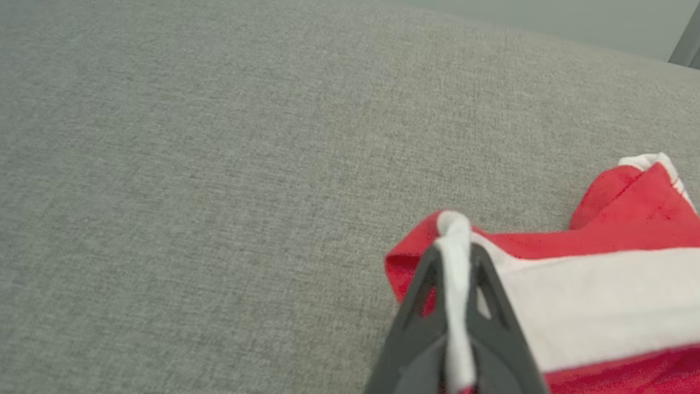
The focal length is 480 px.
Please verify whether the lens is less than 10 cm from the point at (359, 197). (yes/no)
no
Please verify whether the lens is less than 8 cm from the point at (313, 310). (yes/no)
no
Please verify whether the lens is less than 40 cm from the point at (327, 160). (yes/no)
yes
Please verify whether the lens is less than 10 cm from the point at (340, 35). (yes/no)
no
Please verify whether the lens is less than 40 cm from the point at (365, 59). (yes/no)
yes
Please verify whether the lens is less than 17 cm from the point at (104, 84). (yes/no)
no
